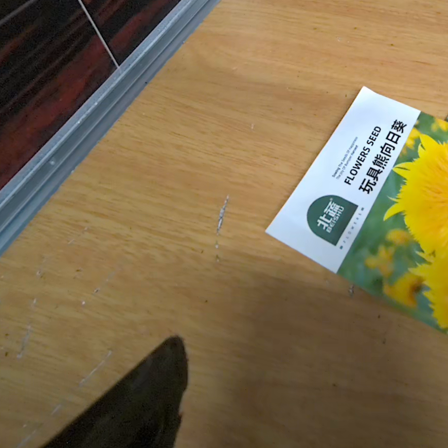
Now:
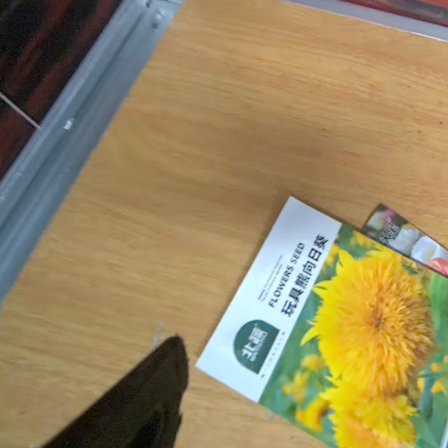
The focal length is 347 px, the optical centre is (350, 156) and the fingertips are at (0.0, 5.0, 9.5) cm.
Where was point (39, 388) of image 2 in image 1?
[99, 249]
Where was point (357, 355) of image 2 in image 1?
out of view
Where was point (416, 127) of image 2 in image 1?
out of view
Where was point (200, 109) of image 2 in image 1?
[268, 31]
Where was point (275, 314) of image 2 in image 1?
[352, 190]
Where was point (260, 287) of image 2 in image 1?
[334, 166]
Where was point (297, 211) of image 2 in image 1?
[370, 100]
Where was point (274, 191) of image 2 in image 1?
[343, 91]
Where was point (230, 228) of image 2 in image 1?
[300, 119]
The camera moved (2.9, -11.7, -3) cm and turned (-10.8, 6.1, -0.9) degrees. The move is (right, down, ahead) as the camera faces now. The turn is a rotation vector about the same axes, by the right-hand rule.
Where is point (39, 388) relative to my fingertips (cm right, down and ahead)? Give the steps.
In image 1: (99, 249)
Lens distortion: small
With the camera's turn undone = (99, 249) rotated by (10.8, -6.1, 0.9) degrees = (46, 182)
Disparity in y = 182 − 388 = -206 px
Pixels from centre = 182 − 156 = 26 px
Depth = (focal length × move down − pixels from centre × move ahead) ÷ disparity = (347 × (-11.7) − 26 × (-3)) ÷ (-206) = (-4059.9 − (-78)) ÷ (-206) = -3981.9 ÷ (-206) = 19.3 cm
Right of the camera ≈ -17.4 cm
Down from the camera ≈ 12.1 cm
Offset = (right, down, depth) − fingertips = (-17.4, 12.1, 19.3) − (0.0, 5.0, 9.5) = (-17.4, 7.1, 9.8) cm
Is that point where the fingertips would close? no
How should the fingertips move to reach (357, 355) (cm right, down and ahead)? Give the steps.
In image 1: out of view, so can't triangulate
Estimated depth ≈ 22.4 cm
Right of the camera ≈ 0.4 cm
Down from the camera ≈ 12.0 cm
Offset = (right, down, depth) − fingertips = (0.4, 12.0, 22.4) − (0.0, 5.0, 9.5) = (0.4, 7.0, 12.9) cm
Is that point where the fingertips would close? no
